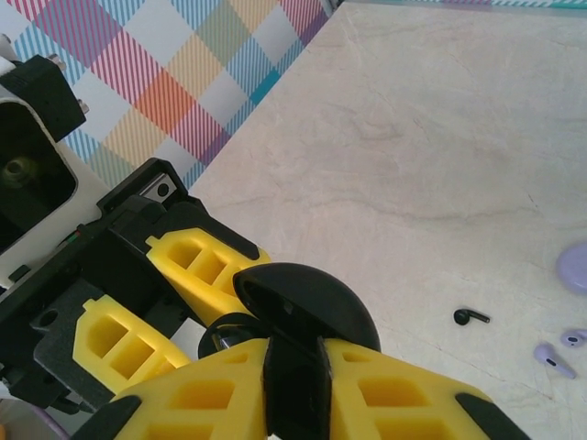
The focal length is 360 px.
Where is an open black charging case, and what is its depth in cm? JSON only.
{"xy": [307, 297], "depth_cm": 9.1}
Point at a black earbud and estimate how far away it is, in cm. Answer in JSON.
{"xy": [468, 314], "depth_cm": 37.1}
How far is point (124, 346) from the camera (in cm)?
10.6
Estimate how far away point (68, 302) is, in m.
0.116
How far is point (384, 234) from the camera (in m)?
0.463
